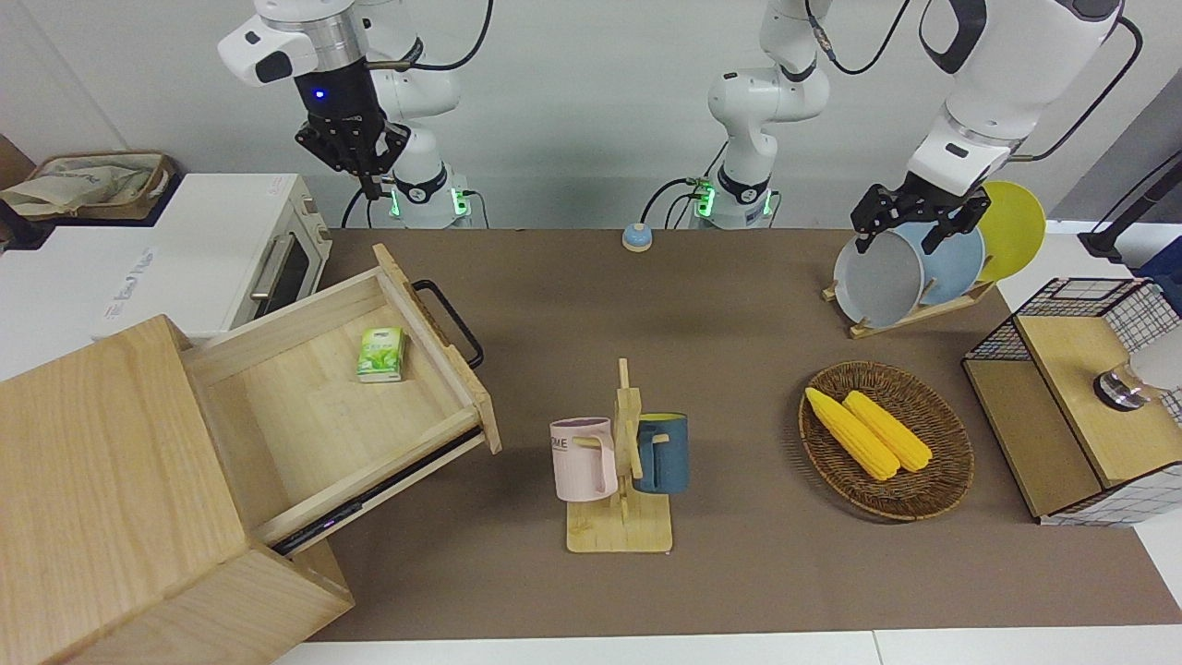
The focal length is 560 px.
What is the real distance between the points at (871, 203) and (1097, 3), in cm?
26.4
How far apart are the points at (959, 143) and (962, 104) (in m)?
0.038
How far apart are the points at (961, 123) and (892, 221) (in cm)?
14.8
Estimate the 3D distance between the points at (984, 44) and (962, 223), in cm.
24.6
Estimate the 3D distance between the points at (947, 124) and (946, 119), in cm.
0.6
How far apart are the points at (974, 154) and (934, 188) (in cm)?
7.1
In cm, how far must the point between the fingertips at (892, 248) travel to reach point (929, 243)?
4.5
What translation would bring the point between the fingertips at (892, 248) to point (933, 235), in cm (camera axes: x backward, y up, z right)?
1.9, 1.6, 4.4
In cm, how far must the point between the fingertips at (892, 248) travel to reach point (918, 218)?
7.1
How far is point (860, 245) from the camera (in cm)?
75.8
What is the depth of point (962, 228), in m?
0.727
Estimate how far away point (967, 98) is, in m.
0.572
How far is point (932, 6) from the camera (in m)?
0.602
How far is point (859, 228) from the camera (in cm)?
72.3
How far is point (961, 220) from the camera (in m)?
0.731
